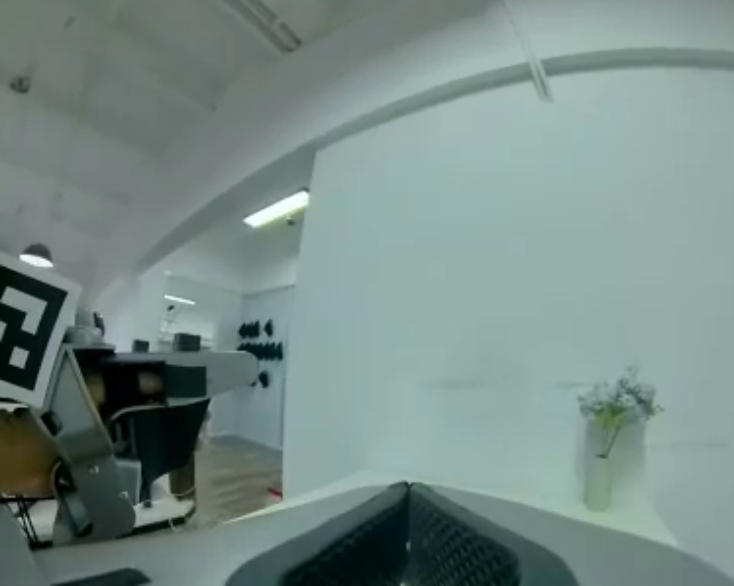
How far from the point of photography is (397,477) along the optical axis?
734mm

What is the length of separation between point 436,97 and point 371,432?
1.27m

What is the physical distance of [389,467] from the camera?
0.80 meters

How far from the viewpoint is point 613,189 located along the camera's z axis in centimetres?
64.3

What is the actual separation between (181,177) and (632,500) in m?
3.51

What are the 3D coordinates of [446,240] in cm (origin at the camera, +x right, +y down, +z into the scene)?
(24.2, -16.9, 90.1)

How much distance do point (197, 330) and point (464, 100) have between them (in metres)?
4.70

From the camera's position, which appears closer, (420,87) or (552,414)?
(552,414)

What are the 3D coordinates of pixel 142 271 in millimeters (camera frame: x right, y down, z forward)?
(-2730, -341, 3305)

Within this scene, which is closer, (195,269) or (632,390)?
(632,390)

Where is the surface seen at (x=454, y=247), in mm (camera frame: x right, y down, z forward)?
(260, -142, 877)

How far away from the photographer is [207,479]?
2437 millimetres

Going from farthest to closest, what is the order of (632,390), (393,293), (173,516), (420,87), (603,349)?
1. (173,516)
2. (420,87)
3. (393,293)
4. (603,349)
5. (632,390)

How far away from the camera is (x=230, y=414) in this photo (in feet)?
14.38

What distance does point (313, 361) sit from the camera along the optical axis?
109.3 centimetres

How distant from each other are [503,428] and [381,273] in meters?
0.62

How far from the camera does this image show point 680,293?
482mm

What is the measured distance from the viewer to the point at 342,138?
4.479ft

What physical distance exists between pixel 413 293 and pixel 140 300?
13.887 feet

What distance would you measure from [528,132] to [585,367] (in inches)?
29.62

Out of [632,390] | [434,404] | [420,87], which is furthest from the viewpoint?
[420,87]

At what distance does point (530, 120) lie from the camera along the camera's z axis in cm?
84.2

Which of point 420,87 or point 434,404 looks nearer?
point 434,404
